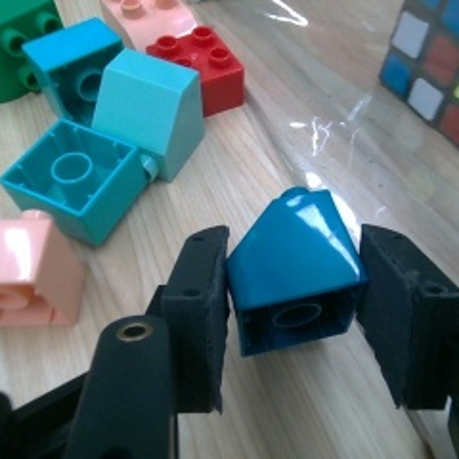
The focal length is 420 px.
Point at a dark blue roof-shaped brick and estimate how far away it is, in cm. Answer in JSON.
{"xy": [295, 262], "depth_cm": 8.4}
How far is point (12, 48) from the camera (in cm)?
16.4
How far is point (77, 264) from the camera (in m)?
0.131
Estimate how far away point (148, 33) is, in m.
0.181
